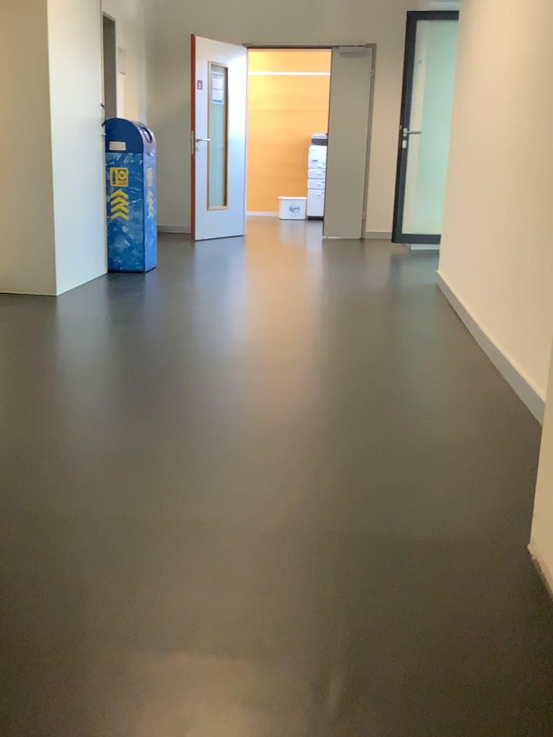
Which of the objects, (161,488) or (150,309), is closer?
(161,488)

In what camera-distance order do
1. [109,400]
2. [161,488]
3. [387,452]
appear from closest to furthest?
[161,488] → [387,452] → [109,400]

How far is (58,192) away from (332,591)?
362cm

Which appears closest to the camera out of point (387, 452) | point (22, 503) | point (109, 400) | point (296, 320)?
point (22, 503)

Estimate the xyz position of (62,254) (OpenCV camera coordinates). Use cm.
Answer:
(-130, -69, 467)

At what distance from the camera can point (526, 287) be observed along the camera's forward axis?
2.70 meters

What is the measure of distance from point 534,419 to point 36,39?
3383 mm

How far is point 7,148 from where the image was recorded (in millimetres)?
4310

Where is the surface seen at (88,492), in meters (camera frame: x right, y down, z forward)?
(-0.46, 0.30, 1.90)

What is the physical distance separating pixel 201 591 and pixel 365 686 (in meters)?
0.38

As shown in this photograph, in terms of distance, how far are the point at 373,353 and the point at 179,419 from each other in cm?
115

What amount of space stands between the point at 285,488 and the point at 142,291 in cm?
302

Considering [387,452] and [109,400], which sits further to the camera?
[109,400]

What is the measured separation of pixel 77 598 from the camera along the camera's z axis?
56.4 inches

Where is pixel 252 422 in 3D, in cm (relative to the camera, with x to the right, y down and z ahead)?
(-8, 17, 245)

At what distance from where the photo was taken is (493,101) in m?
3.65

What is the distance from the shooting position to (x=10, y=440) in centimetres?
221

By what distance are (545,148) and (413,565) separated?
1.63 meters

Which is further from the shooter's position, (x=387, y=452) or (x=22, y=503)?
(x=387, y=452)

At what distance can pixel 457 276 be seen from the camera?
4169 mm

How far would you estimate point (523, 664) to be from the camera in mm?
1310

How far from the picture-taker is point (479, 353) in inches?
133

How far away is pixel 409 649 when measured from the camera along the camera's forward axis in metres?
1.33
